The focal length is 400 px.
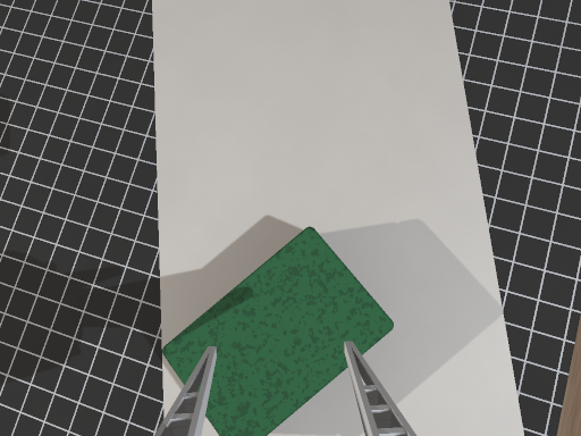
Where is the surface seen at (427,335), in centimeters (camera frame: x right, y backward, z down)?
(8.0, -23.2, 6.9)

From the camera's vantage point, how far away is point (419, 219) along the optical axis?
243 mm

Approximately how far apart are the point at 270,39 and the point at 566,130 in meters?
0.198

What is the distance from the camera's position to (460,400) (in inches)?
8.84

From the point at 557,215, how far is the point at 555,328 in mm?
66

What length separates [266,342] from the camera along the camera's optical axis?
0.679 ft

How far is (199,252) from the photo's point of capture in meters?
0.255

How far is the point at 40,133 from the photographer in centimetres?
28.3

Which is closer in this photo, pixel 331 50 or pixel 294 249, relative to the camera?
pixel 294 249

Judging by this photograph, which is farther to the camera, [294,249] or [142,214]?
[142,214]

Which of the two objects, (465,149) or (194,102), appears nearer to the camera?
(465,149)

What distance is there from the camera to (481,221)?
0.784ft

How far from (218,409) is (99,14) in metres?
0.284

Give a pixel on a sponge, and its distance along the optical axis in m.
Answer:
(279, 336), 0.207 m

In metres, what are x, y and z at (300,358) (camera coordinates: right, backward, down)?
(0.005, -0.204, 0.072)

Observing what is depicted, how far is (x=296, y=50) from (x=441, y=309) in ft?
0.628

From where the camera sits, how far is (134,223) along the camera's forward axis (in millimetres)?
264

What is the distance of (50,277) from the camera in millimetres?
264
